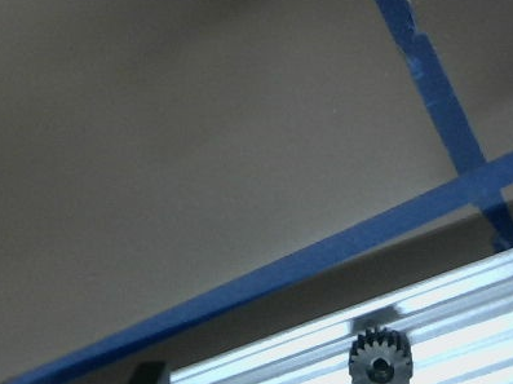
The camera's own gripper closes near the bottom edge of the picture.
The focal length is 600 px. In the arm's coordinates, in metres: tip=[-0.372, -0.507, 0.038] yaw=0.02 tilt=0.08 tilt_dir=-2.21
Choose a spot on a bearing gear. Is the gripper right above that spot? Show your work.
Bearing gear: pixel (381, 366)
Spot straight below the gripper: (346, 293)
Gap right in the image ≈ 0.012 m
Gap up in the image ≈ -0.021 m
Image right, in the arm's axes = (cos(yaw), sin(yaw)) = (cos(0.02), sin(0.02)) = (1.000, 0.020)
Image up, in the arm's axes = (-sin(yaw), cos(yaw)) = (-0.020, 1.000)
Move = gap right × image right + gap up × image up = 0.012 × (1.000, 0.020) + (-0.021) × (-0.020, 1.000) = (0.012, -0.021) m
New position = tip + move = (-0.372, -0.507) + (0.012, -0.021) = (-0.360, -0.528) m
Length of the move = √(0.012² + (-0.021)²) = 0.024 m
Lined up (within 0.02 m)? 0.024 ≥ 0.02, so no
